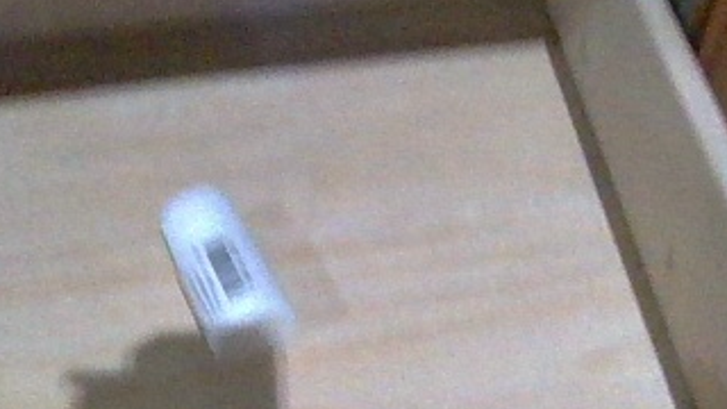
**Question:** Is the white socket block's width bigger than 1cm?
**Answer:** yes

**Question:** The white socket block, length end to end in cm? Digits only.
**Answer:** 6.2

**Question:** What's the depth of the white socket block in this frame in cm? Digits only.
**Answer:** 29.7

